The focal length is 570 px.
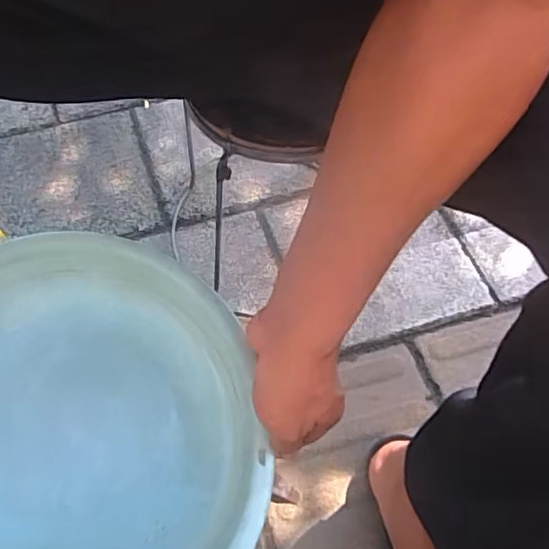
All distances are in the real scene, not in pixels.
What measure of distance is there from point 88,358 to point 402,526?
1.180 ft

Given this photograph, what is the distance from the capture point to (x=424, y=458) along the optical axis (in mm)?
553

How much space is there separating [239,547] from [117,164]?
0.596m

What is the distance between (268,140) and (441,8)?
0.264 metres

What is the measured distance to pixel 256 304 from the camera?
0.771 metres

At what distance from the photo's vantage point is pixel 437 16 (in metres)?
0.297

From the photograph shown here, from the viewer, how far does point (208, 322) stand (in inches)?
21.31

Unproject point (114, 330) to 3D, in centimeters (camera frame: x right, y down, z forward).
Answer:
(-17.3, 6.0, 59.5)

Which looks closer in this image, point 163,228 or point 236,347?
point 236,347

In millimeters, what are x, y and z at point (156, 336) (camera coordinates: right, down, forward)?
(-128, 67, 597)

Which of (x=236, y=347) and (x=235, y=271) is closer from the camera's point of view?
(x=236, y=347)

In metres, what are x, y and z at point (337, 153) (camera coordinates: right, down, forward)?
(0.037, -0.075, 0.367)

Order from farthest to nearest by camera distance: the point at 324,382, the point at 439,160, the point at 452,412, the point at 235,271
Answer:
the point at 235,271
the point at 452,412
the point at 324,382
the point at 439,160

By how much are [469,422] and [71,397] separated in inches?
14.80

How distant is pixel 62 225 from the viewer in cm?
78.9

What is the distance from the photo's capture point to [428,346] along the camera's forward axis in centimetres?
76.3

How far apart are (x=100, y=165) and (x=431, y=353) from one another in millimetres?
542

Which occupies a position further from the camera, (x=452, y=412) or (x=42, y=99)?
(x=452, y=412)

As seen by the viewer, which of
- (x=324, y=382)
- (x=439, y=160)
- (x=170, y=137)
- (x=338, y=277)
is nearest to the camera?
(x=439, y=160)

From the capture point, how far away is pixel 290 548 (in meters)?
0.624

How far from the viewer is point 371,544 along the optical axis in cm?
64.0

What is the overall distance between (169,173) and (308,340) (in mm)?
533

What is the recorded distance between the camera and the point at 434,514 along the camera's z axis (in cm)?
52.8
